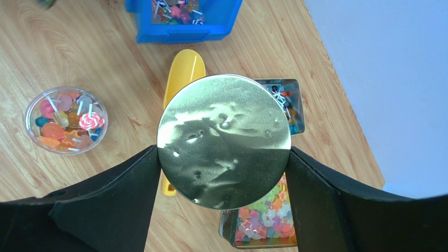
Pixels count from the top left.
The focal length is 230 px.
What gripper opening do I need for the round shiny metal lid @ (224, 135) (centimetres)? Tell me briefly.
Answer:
About 7.9cm across.
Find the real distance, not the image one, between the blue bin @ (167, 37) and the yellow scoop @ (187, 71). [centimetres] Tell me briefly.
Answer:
About 5.8cm apart.
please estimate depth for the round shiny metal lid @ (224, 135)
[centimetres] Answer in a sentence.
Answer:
The round shiny metal lid @ (224, 135) sits about 13.2cm away.
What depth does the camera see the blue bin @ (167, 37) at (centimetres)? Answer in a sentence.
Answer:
It's roughly 34.1cm from the lens.
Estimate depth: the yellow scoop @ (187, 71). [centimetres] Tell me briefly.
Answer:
Roughly 35.6cm from the viewpoint.
